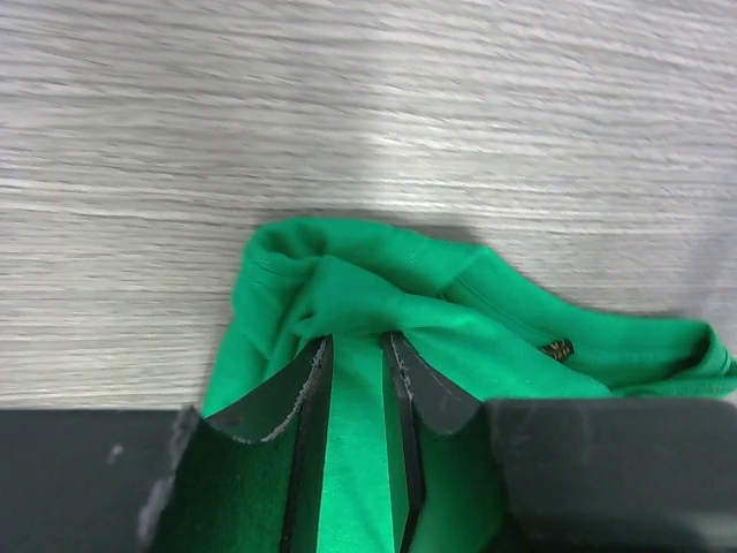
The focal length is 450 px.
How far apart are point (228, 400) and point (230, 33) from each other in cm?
11.2

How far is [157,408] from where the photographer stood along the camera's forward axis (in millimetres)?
155

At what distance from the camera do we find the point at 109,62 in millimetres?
113

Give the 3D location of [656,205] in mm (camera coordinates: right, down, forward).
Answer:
(115, -29, 179)

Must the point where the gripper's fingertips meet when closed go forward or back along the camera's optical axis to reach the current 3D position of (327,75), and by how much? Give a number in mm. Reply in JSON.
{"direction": "back", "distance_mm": 21}

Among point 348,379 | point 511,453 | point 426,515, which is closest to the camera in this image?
point 511,453

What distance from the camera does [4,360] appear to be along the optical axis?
5.32 inches

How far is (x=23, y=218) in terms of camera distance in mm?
122

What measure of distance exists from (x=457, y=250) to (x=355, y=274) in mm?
38

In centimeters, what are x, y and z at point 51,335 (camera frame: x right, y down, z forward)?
(-9.7, 1.7, 13.6)

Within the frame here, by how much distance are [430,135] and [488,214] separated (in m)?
0.04

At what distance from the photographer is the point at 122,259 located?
0.437 feet

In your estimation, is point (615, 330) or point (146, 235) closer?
point (146, 235)

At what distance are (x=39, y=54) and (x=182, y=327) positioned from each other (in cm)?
8.2

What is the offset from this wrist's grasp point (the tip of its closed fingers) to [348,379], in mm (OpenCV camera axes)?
(-4, 18, 16)

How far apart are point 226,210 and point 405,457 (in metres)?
0.09

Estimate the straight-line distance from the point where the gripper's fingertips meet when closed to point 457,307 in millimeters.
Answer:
39

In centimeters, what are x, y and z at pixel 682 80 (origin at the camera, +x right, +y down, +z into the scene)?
(11.2, -7.1, 15.9)

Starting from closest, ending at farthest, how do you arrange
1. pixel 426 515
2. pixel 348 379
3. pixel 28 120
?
pixel 426 515 < pixel 28 120 < pixel 348 379

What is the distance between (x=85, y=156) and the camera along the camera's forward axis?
12.0 cm

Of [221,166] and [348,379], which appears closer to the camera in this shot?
[221,166]

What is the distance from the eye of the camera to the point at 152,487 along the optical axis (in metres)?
0.03

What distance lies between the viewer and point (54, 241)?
0.414ft

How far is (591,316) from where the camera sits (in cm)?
19.0

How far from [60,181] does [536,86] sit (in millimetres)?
145

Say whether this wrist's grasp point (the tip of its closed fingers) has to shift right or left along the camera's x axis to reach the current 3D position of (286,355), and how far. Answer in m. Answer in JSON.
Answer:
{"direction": "left", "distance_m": 0.024}

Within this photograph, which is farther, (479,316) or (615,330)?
(615,330)
